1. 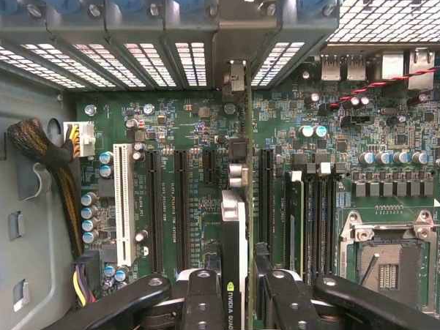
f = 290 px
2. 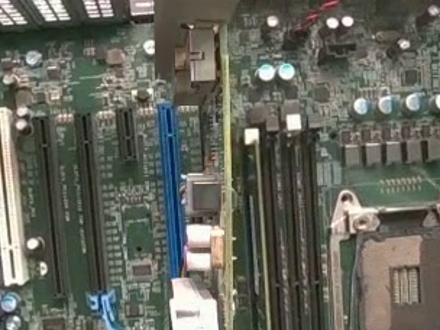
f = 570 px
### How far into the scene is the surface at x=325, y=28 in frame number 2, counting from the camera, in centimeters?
29.2 centimetres

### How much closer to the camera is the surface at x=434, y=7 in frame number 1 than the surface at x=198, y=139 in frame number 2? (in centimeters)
15.8 centimetres

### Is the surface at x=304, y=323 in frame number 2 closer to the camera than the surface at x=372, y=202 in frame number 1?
No

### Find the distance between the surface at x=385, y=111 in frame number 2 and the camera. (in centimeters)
29.3 centimetres

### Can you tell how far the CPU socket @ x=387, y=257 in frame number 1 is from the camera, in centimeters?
21.9 centimetres

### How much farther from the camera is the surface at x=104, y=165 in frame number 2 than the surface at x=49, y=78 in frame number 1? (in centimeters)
12.1 centimetres

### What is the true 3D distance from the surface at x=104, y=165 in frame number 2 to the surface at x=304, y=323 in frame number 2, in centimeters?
13.0 centimetres

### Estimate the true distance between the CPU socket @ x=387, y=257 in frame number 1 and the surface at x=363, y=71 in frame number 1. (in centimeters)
14.0 centimetres

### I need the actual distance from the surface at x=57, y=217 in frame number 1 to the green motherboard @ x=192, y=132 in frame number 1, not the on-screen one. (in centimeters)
10.9 centimetres

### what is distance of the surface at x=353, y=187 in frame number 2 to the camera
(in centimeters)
29.9 centimetres

